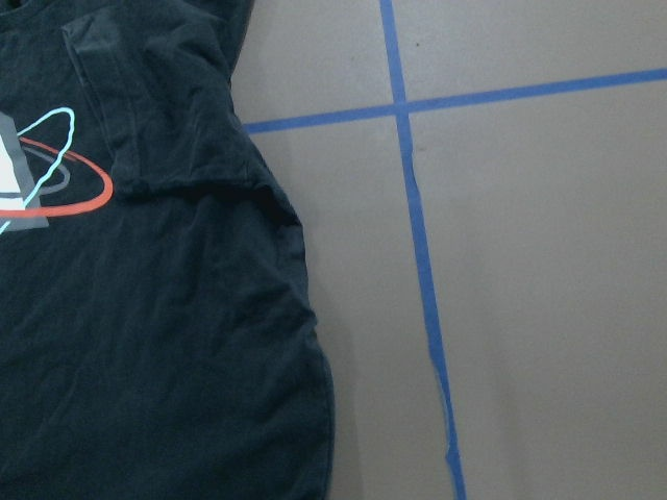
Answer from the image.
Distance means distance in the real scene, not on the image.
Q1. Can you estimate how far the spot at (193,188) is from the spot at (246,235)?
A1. Close to 6 cm.

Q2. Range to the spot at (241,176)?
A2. The depth is 35 cm.

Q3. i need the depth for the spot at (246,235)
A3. I'd estimate 34 cm.

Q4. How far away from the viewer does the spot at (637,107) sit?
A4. About 36 cm from the camera.

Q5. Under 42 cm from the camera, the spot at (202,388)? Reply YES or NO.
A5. YES

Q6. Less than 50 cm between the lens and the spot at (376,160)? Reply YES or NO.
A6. YES

